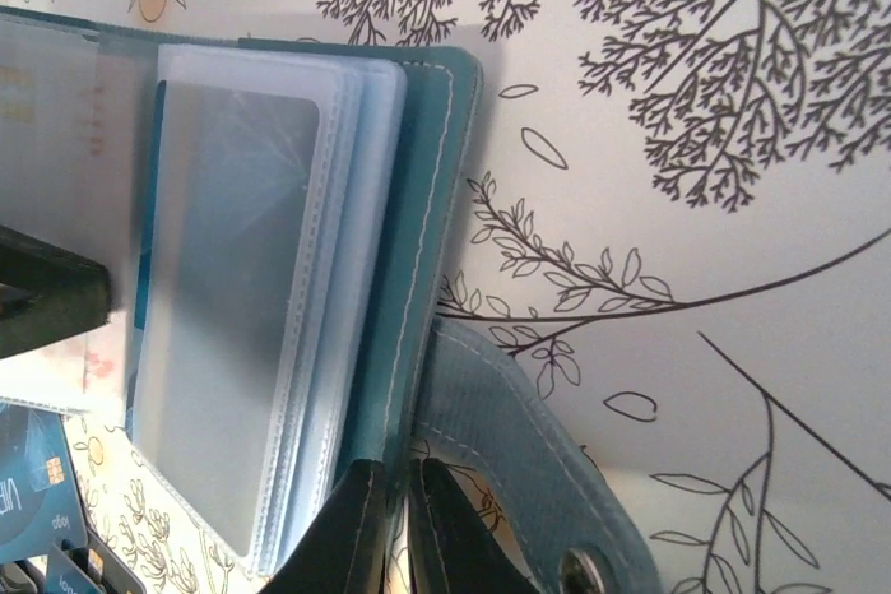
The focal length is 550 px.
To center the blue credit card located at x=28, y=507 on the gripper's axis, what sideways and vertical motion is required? left: 5.4 in and down: 3.3 in
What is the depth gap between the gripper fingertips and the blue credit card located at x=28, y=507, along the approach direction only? approx. 2.7 in
